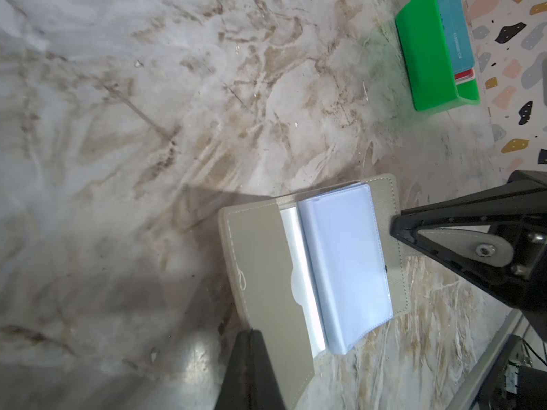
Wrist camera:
Input: So how far away from us is the point at (131, 263) in this picture? (Unit: centimeters) Round it. Say it as you would aloud.
Output: nine centimetres
Input: The point at (400, 371) and the green tray near (425, 60): which one is nearer to the camera?
Output: the point at (400, 371)
Input: Where along the depth axis is the point at (66, 54), counting from the camera? (Unit: centimeters) Round it. Say it as you would aloud.
Output: nine centimetres
Input: Which one's nearer, the point at (379, 89) or the point at (394, 318)?
Output: the point at (394, 318)
Input: distance from the green tray near (425, 60) to the point at (400, 371)? (Unit: centimeters) Round it. Say it as you would aloud.
Output: thirty centimetres
Input: Is the point at (338, 357) nearer to the point the photo was taken from than the point at (390, 209)? (Y/N)
Output: Y
Input: I need the actual distance from the point at (394, 318) to the point at (379, 89), not the on-screen one. (Unit: centimeters) Round it. Say it as you would aloud.
Output: twenty-one centimetres
